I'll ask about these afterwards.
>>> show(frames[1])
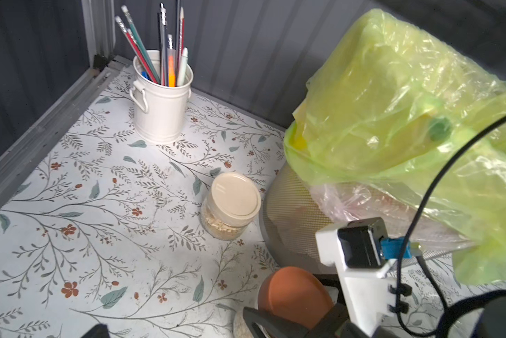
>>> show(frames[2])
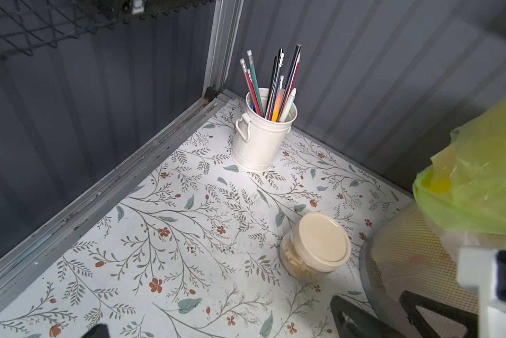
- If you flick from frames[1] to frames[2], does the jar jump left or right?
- Right.
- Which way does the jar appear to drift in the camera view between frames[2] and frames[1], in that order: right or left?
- Left.
